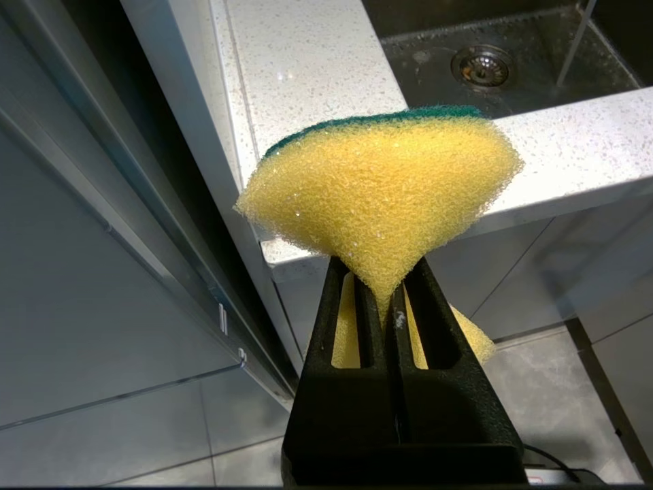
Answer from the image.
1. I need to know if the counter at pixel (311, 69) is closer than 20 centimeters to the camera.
No
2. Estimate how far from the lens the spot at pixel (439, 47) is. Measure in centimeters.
Around 75.8 centimeters
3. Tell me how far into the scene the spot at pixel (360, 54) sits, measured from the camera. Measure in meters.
Around 0.454 meters
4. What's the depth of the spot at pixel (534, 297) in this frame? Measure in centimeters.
Around 76.3 centimeters
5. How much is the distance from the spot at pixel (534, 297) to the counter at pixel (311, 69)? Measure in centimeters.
Around 56.2 centimeters
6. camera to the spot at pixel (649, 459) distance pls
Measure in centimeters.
Around 93.0 centimeters
